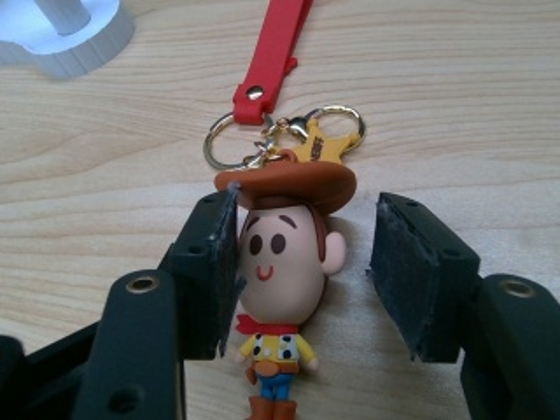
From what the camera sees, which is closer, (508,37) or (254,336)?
(254,336)

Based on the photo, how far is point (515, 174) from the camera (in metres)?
0.12

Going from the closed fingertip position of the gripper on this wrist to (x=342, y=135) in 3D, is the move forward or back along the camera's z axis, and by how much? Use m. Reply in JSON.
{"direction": "forward", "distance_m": 0.033}

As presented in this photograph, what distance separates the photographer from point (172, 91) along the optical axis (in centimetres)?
17.9

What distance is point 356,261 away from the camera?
118mm

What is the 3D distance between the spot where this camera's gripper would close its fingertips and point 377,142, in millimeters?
51

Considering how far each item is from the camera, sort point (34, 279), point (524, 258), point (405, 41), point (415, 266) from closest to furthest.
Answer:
point (415, 266), point (524, 258), point (34, 279), point (405, 41)

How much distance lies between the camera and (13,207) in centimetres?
16.1

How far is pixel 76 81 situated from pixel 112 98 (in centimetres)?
3.3

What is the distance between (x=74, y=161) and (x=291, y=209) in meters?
0.12

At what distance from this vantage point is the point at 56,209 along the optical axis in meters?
0.15

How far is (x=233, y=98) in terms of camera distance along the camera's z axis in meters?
0.16

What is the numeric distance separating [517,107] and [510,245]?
5.6cm

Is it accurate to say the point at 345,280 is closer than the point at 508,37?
Yes

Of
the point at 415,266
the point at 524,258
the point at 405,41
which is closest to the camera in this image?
the point at 415,266

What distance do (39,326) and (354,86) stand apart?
14.8cm

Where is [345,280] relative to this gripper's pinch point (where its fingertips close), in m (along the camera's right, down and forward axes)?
(0.012, 0.015, 0.004)

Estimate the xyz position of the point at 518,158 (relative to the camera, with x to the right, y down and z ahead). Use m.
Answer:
(0.079, -0.017, 0.126)

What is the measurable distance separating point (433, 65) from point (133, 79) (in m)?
0.14

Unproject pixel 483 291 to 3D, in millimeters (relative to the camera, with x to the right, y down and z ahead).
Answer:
(36, 14, 67)

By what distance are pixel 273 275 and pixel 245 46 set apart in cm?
13.8

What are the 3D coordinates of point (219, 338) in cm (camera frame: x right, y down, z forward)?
(-1.2, 2.6, 7.7)

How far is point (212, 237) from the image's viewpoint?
2.96 inches

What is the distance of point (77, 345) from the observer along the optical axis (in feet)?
0.21

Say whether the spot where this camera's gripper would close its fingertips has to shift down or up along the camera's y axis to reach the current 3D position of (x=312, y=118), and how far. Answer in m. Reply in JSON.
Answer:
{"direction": "up", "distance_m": 0.041}

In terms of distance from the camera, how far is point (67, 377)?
0.06 metres

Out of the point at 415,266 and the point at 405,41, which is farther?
the point at 405,41
